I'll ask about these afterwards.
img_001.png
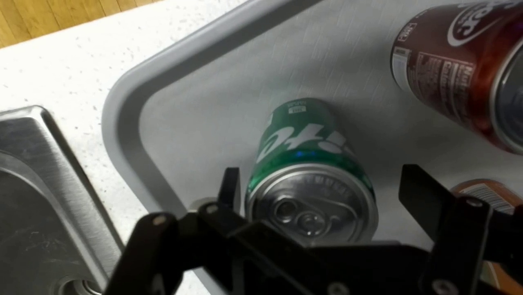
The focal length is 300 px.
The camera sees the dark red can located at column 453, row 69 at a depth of 0.122 meters.
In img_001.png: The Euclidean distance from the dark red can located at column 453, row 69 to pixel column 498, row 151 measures 0.136 meters.
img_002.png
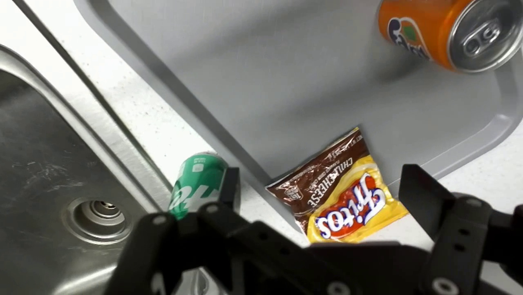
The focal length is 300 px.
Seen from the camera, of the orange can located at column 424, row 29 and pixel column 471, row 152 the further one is pixel column 471, row 152.
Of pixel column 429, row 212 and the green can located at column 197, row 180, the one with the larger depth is the green can located at column 197, row 180.
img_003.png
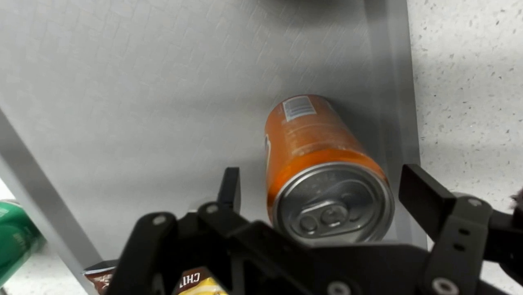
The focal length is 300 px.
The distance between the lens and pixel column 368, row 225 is 0.137 meters.
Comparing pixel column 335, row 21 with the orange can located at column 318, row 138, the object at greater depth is pixel column 335, row 21.
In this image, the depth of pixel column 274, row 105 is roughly 0.217 meters.
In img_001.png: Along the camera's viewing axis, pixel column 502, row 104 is 0.102 meters out.
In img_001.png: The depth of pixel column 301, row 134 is 0.142 meters.
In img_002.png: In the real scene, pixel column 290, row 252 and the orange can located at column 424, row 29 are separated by 0.199 meters, point to point.
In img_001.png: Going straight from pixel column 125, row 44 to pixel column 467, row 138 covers 0.249 meters.
